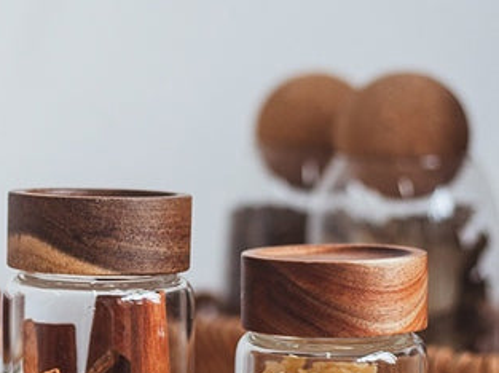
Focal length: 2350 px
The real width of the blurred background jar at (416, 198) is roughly 0.081 metres.
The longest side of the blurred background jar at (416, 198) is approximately 0.127 metres.
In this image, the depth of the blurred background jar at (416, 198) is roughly 1.043 metres.
